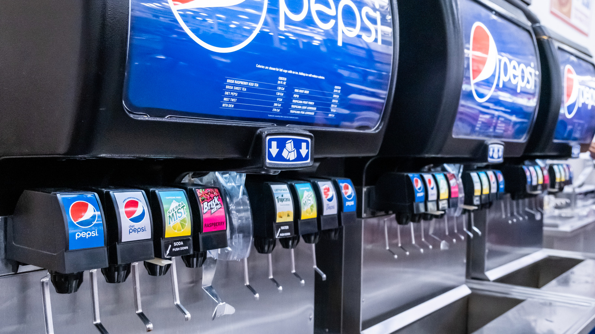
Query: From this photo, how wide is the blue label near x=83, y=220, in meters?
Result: 0.045
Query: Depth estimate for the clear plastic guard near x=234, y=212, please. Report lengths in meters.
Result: 1.416
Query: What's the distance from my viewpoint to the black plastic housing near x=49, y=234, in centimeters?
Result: 111.4
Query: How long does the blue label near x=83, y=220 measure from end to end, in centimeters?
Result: 7.3
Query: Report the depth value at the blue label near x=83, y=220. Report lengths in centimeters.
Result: 111.1
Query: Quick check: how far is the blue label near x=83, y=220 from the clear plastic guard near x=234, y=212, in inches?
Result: 13.8
